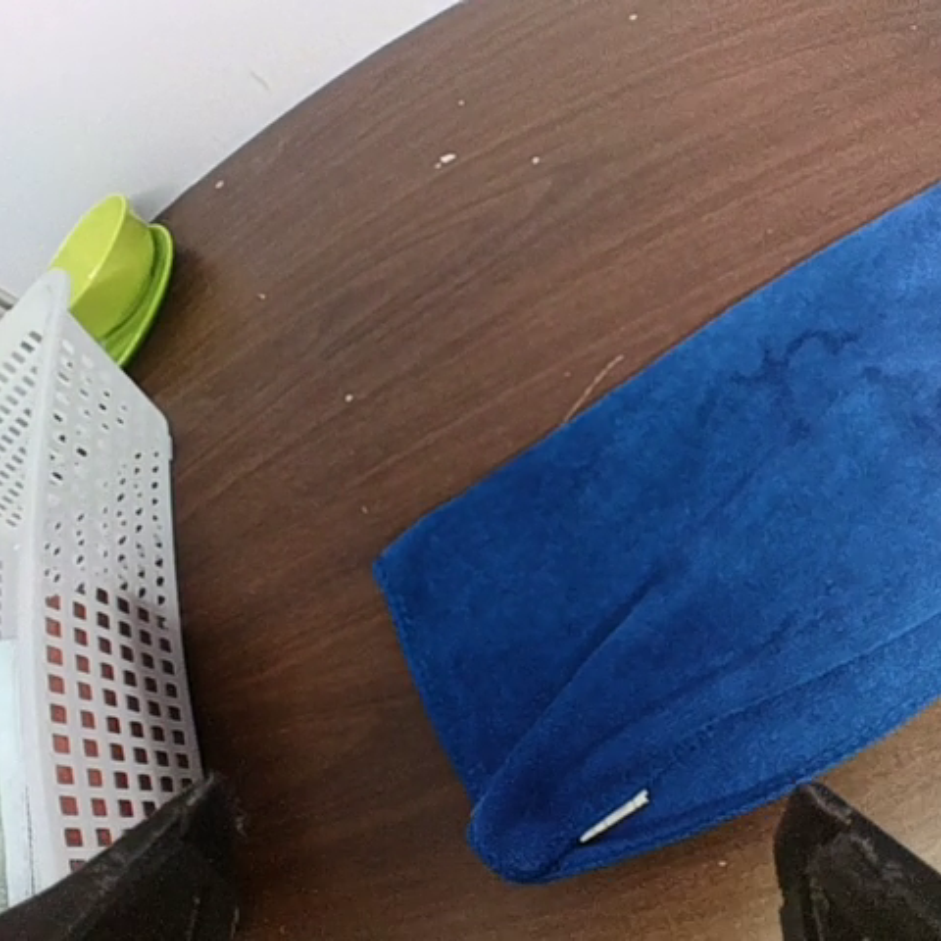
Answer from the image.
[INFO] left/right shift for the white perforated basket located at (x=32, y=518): 0.166 meters to the left
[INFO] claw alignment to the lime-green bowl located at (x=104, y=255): 0.255 meters to the left / 0.078 meters up
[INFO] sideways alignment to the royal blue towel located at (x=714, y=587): 0.063 meters to the right
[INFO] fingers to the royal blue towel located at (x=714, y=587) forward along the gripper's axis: 0.100 meters
